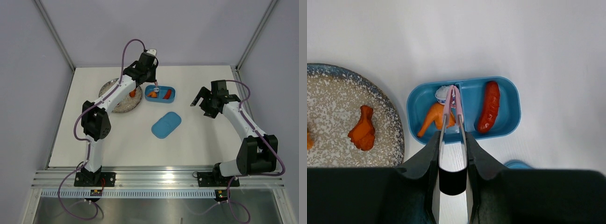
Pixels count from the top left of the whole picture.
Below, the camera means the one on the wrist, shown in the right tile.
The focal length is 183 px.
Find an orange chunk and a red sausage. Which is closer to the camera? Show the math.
Orange chunk: at (363, 134), depth ≈ 28.7 cm
Red sausage: at (489, 106), depth ≈ 32.0 cm
Comparison: 28.7 < 32.0
Answer: orange chunk
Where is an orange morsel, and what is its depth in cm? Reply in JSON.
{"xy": [432, 119], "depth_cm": 30.9}
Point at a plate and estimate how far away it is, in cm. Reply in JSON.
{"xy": [335, 98], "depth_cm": 30.7}
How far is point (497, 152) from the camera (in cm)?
34.8
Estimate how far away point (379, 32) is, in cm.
32.7
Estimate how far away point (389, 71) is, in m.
0.327
